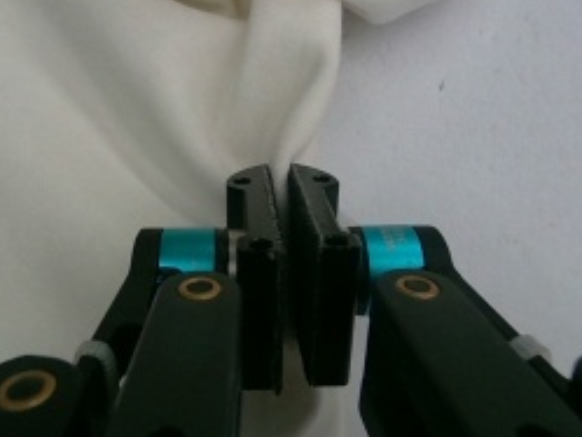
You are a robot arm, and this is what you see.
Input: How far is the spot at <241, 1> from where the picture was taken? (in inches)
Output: 5.2 in
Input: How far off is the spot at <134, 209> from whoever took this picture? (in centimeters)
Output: 10.5 cm
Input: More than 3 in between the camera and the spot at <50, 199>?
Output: yes
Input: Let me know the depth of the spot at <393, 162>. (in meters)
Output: 0.127 m
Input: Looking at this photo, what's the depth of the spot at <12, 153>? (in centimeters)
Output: 11.8 cm
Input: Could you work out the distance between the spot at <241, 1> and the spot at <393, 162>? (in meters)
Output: 0.057 m
